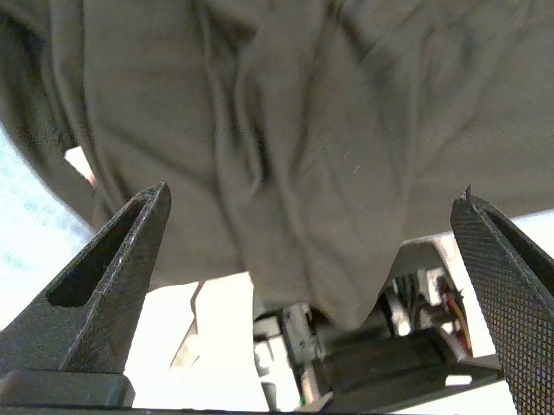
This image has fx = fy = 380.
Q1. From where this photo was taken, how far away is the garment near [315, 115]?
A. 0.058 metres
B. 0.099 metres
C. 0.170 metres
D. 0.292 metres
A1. C

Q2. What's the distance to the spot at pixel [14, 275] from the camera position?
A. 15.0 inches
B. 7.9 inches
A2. B

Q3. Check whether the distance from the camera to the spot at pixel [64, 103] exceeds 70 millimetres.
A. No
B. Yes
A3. B

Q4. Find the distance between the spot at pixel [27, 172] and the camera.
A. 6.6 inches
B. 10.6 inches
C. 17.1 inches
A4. A

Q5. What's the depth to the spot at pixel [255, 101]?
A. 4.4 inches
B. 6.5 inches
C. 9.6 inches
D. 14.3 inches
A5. B

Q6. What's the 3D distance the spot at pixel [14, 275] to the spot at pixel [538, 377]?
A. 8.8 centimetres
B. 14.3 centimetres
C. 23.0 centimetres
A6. C

